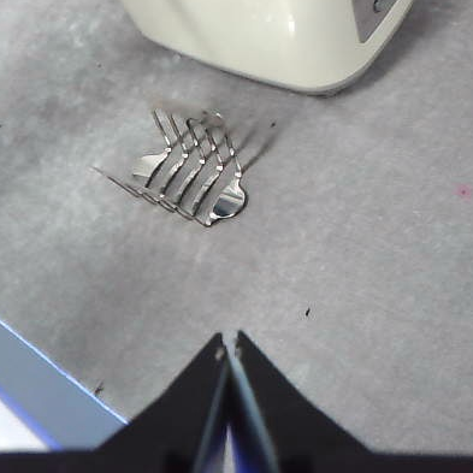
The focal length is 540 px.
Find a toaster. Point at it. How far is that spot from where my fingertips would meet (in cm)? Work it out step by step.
Where the fingertips would meet: at (234, 371), depth ~ 12.3 cm
Toaster: at (290, 21), depth ~ 36.2 cm
Forward = object depth - fingertip depth = 36.2 - 12.3 = 23.9 cm
Right of the fingertips ~ 4.0 cm
Down from the fingertips ~ -17.6 cm
Distance = sqrt(forward**2 + right**2 + down**2) = sqrt(23.9**2 + 4.0**2 + (-17.6)**2) = 29.9 cm
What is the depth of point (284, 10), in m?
0.355
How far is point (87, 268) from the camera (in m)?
0.446
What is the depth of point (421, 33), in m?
0.433
